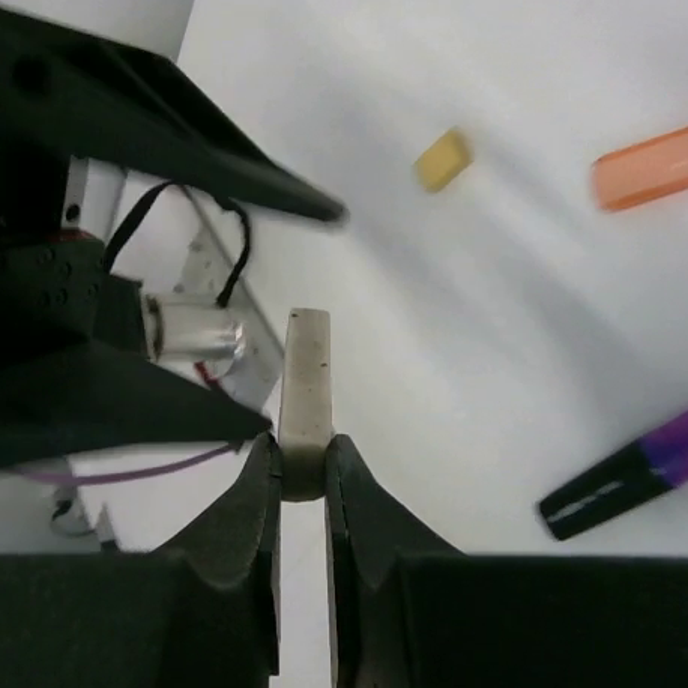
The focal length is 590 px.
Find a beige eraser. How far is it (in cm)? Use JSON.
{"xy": [448, 156], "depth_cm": 35.3}
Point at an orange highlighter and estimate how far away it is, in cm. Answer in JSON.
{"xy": [661, 165], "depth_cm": 26.0}
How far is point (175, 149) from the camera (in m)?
0.135
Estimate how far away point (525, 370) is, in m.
0.332
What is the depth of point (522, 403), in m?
0.335
